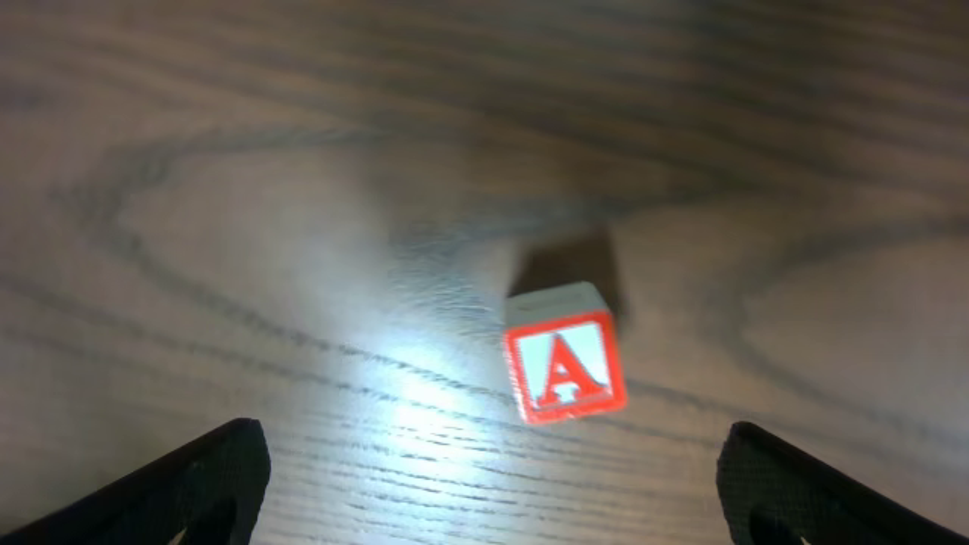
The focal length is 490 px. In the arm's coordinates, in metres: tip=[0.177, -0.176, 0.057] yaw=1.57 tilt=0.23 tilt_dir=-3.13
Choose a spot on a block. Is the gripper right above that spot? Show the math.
Block: pixel (560, 327)
Where the gripper would land: (486, 327)
Offset right in the image ~ 0.020 m
Offset up in the image ~ 0.010 m
Image right, in the arm's axes = (cos(yaw), sin(yaw)) = (cos(1.57), sin(1.57)) = (0.001, 1.000)
Image up, in the arm's axes = (-sin(yaw), cos(yaw)) = (-1.000, 0.001)
Move = offset right * image right + offset up * image up = 0.020 * (0.001, 1.000) + 0.010 * (-1.000, 0.001) = (-0.010, 0.020) m
Target = tip + move = (0.177, -0.176) + (-0.010, 0.020) = (0.167, -0.156) m
Length of the move = sqrt((-0.010)**2 + 0.020**2) = 0.022 m
Lined up (within 0.02 m)? 0.022 >= 0.02, so no
